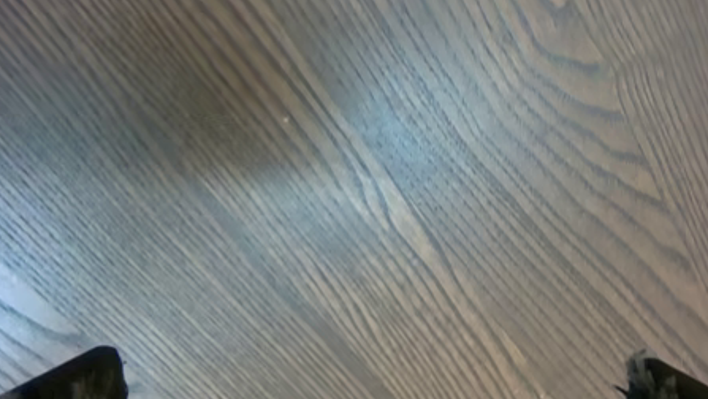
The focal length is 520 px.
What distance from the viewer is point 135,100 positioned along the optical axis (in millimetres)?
223

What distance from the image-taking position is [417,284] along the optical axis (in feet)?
0.901

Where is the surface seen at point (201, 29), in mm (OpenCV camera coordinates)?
(-64, -72, 219)

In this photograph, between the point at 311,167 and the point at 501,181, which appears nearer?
the point at 311,167

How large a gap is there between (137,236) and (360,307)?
11.5 centimetres

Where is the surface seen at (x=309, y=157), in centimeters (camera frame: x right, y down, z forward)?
(-2.0, -2.0, 24.4)

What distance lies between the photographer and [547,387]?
0.313m

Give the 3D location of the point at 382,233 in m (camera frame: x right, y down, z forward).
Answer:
(0.015, 0.017, 0.262)

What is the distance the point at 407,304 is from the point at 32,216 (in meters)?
0.182

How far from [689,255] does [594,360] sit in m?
0.087

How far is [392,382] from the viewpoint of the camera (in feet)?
0.953

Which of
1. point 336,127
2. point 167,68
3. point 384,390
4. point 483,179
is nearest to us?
point 167,68

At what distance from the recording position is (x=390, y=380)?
11.42 inches

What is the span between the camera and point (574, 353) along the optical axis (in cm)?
30.9

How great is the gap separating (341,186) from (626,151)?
15.8 centimetres

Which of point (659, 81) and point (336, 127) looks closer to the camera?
point (336, 127)

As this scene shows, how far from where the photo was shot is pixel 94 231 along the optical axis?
0.237 meters

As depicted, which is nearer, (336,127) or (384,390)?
(336,127)

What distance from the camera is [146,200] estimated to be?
237 mm

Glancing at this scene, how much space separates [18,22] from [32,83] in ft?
0.076

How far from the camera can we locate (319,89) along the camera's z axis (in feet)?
0.772

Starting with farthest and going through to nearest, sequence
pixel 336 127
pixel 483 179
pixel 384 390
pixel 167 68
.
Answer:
pixel 384 390, pixel 483 179, pixel 336 127, pixel 167 68

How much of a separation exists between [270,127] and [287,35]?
0.041 meters
